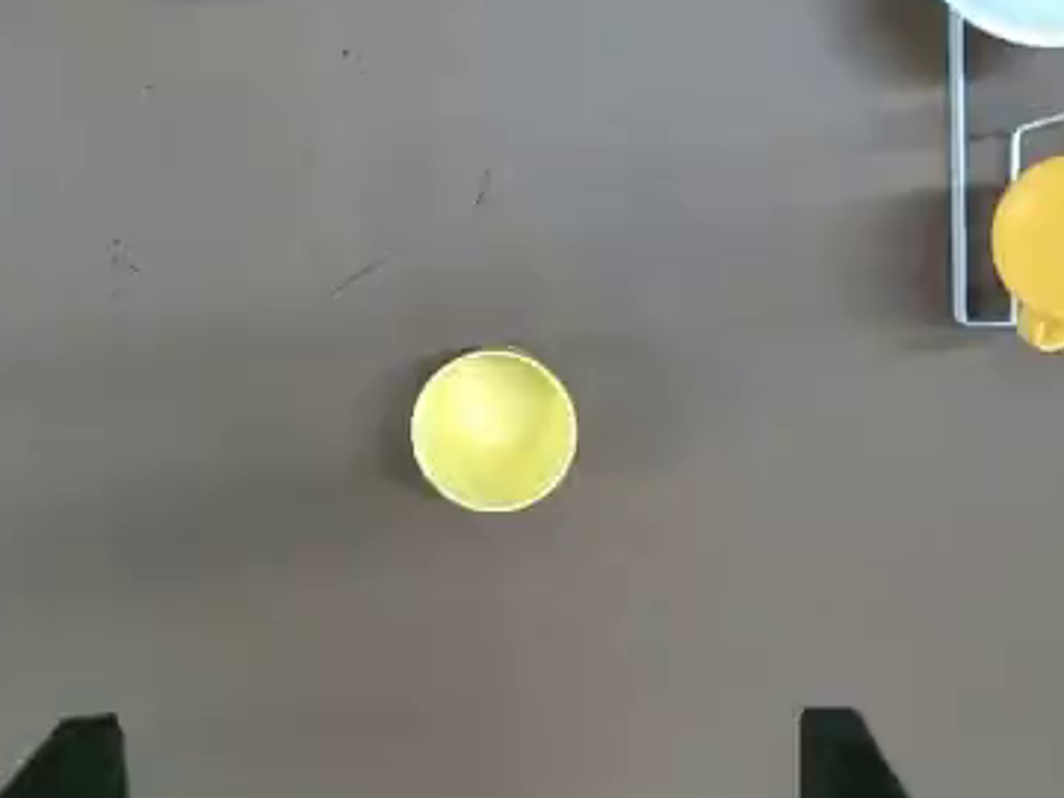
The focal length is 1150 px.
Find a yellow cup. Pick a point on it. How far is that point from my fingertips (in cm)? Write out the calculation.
Where the fingertips would meet: pixel (473, 716), depth ~ 15.6 cm
Yellow cup: pixel (492, 430), depth ~ 59.3 cm
Ahead = object depth - fingertip depth = 59.3 - 15.6 = 43.7 cm
Right of the fingertips ~ -1.4 cm
Down from the fingertips ~ 0.5 cm
Distance = sqrt(ahead**2 + right**2 + down**2) = sqrt(43.7**2 + (-1.4)**2 + 0.5**2) = 43.7 cm
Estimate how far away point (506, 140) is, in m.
0.589
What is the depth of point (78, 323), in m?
0.604
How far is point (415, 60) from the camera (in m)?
0.583
